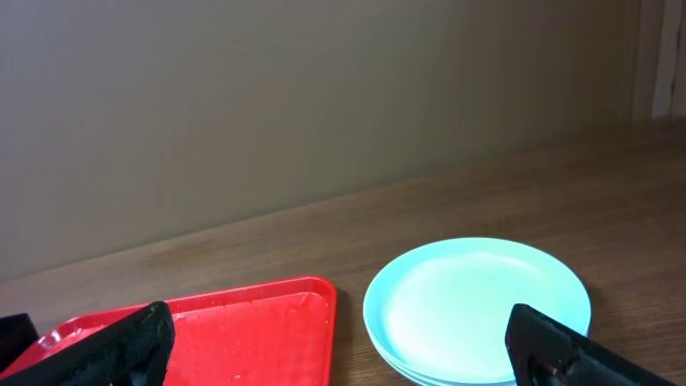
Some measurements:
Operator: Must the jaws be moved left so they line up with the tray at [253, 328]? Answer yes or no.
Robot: Yes
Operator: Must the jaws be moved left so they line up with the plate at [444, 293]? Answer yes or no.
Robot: No
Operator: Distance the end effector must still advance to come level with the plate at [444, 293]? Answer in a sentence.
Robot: In the gripper's forward direction, the gap from the tips to the plate at [444, 293] measures 20.4 centimetres.
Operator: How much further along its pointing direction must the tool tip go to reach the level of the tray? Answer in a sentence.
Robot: The gripper's remaining advance to be level with the tray is 21.0 centimetres.
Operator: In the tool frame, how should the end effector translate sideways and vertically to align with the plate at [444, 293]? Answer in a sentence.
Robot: To line the gripper up with the plate at [444, 293] in its own frame, it should move 10.3 centimetres right and 16.6 centimetres down.
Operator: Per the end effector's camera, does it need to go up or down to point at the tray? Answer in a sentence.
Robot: To aim directly at the tray, the end effector must shift, in its own camera frame, down.
